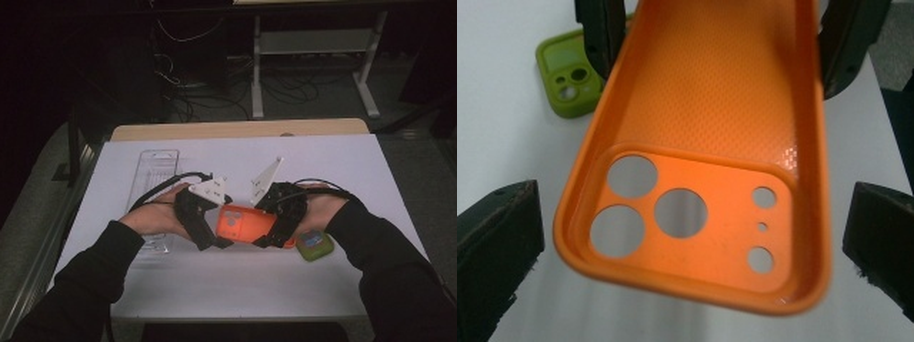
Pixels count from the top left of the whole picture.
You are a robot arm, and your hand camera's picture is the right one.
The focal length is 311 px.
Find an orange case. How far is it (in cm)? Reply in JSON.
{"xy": [713, 104], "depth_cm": 11.5}
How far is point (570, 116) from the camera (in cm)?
22.9
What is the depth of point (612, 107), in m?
0.11
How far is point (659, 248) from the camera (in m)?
0.09
